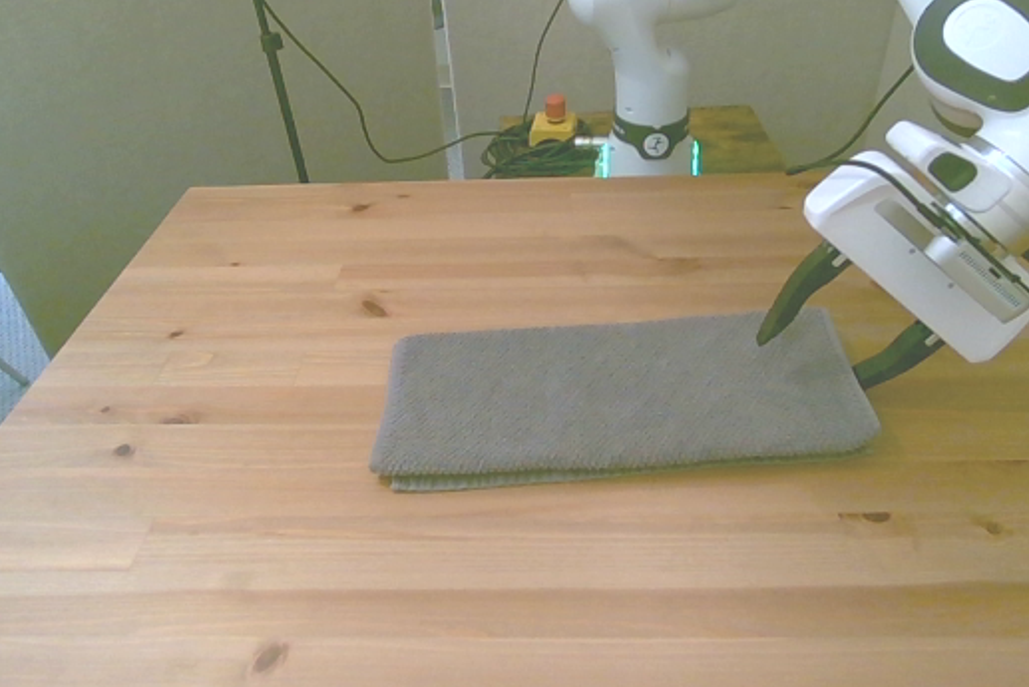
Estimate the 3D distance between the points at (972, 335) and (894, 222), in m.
0.120
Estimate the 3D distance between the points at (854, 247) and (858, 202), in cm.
3.7
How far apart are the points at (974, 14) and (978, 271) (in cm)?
18.9
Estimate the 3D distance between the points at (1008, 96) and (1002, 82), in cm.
1.1
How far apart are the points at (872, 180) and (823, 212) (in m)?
0.040
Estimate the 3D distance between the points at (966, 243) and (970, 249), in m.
0.019
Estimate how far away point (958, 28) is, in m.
0.554
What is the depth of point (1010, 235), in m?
0.541
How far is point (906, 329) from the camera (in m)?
0.623
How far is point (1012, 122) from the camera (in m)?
0.542
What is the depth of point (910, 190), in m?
0.553
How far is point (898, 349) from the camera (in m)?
0.616
